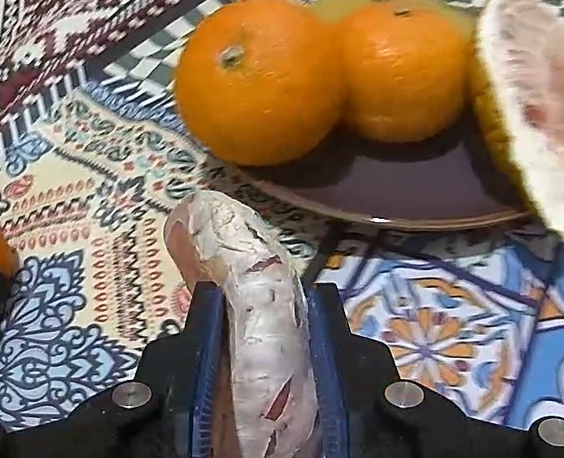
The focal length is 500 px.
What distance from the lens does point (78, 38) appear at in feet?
0.882

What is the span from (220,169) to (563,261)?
14.6 cm

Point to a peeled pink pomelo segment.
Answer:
[251, 330]

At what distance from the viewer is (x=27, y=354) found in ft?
0.561

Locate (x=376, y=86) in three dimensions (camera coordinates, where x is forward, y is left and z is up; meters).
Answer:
(0.182, -0.036, 0.053)

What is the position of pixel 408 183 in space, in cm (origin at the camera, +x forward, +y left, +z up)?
(19.6, -5.0, 1.8)

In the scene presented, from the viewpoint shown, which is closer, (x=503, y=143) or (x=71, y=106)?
(x=503, y=143)

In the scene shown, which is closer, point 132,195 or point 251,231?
point 251,231

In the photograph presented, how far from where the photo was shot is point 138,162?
21.9 cm

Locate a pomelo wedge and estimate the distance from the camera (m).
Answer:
(552, 110), 0.155 m

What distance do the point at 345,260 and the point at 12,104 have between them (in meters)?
0.197

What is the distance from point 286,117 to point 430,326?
85mm

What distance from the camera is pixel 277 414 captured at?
0.386 feet

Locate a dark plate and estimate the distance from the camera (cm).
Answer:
[389, 197], 18.7 cm

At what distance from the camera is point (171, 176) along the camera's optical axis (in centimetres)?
21.7

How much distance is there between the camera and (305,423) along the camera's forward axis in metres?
0.123

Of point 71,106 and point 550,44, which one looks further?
point 71,106

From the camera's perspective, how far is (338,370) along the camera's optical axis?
89mm

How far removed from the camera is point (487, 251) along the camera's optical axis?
0.175 meters

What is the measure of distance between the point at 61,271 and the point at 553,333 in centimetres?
18.8
